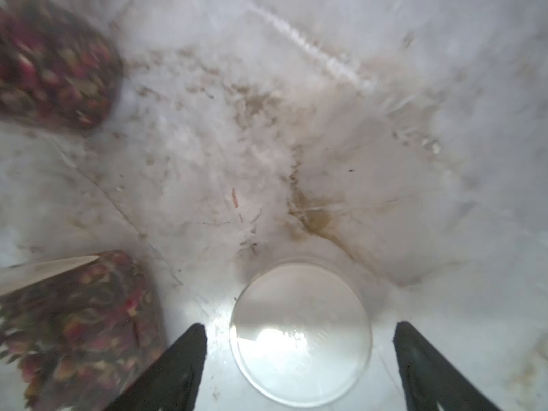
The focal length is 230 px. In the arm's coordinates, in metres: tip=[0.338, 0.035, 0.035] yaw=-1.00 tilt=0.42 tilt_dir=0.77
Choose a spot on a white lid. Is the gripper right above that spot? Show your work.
White lid: at (300, 324)
Going straight down, the gripper lands at: (304, 324)
Offset right in the image ≈ -0.001 m
Offset up in the image ≈ 0.000 m
Image right, in the arm's axes = (cos(yaw), sin(yaw)) = (cos(-1.00), sin(-1.00)) = (0.540, -0.841)
Image up, in the arm's axes = (-sin(yaw), cos(yaw)) = (0.841, 0.540)
Move = offset right × image right + offset up × image up = -0.001 × (0.540, -0.841) + 0.000 × (0.841, 0.540) = (-0.001, 0.001) m
New position = tip + move = (0.338, 0.035) + (-0.001, 0.001) = (0.337, 0.036) m
Distance to move = √((-0.001)² + 0.001²) = 0.001 m
Lined up (within 0.02 m)? 0.001 < 0.02, so yes
